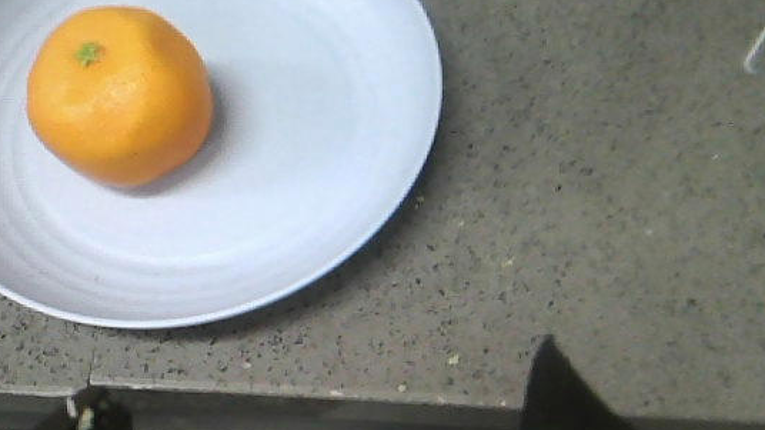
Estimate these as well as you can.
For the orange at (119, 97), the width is 7.1 centimeters.
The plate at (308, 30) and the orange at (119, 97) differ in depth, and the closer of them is the orange.
